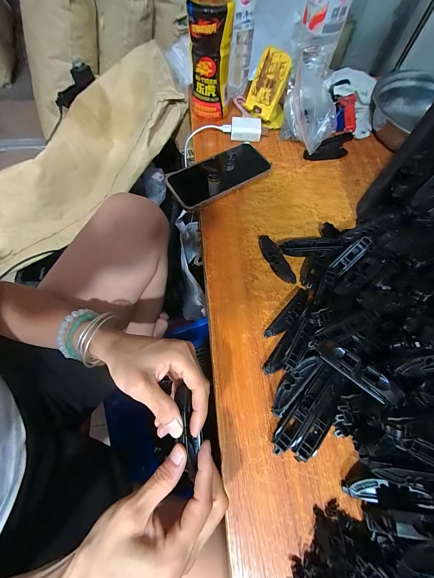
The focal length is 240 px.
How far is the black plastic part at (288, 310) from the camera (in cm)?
29.9
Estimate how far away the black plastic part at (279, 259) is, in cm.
33.1
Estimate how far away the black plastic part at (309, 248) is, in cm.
32.1
